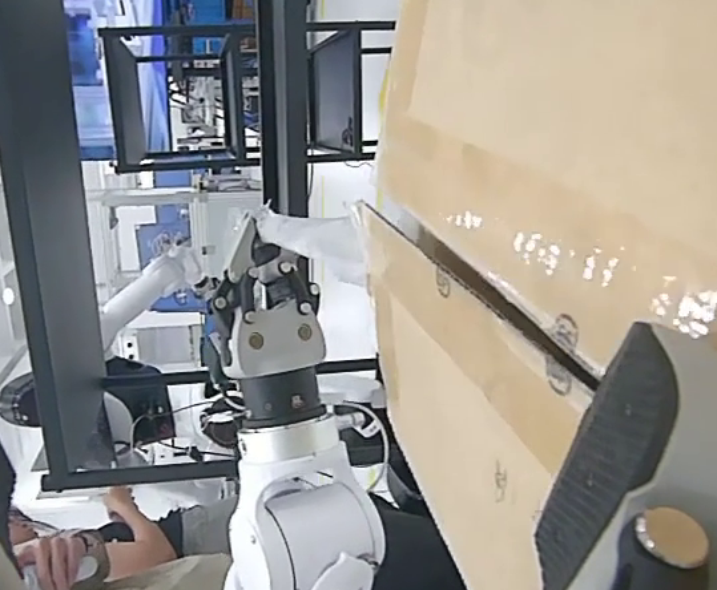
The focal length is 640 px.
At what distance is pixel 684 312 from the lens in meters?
0.112

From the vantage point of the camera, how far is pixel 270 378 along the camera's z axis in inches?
17.61

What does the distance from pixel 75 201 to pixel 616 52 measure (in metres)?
0.923

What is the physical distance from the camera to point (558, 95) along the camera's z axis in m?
0.148

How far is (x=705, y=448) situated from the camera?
0.082 m

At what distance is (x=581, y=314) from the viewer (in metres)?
0.140

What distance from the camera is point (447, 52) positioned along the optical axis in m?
0.203

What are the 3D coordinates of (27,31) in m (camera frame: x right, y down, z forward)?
(-0.403, -0.313, 0.759)

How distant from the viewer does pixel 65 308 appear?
0.845m

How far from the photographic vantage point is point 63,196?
868 mm

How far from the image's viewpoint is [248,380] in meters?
0.449

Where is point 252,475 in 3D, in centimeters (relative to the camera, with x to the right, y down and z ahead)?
(-7.5, 13.2, 44.7)

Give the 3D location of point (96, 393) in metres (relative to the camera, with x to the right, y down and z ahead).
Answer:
(-0.412, 0.168, 0.991)

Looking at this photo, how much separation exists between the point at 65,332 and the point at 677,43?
33.70 inches

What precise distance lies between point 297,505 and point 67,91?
76.7 cm
